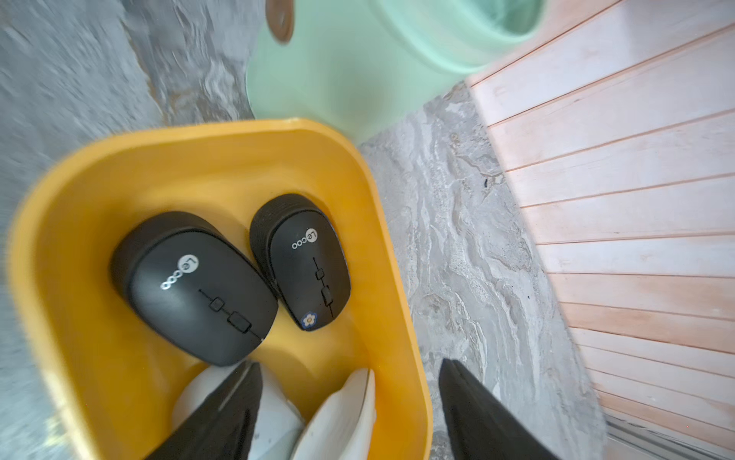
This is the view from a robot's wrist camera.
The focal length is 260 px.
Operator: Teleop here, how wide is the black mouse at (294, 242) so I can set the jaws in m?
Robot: About 0.054 m
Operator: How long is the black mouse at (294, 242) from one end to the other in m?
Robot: About 0.092 m
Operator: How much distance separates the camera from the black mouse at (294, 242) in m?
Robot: About 0.167 m
